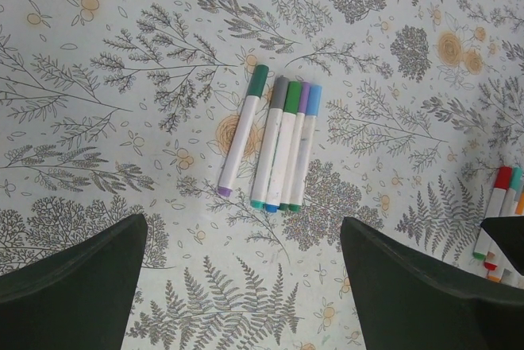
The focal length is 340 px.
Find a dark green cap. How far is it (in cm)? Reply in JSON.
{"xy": [256, 85], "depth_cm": 30.7}
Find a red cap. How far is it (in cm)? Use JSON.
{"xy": [502, 184], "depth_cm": 42.5}
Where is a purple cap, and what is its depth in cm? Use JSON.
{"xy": [306, 84], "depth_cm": 32.3}
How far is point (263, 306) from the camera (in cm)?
31.9
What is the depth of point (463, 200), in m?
0.410
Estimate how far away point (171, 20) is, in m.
0.288
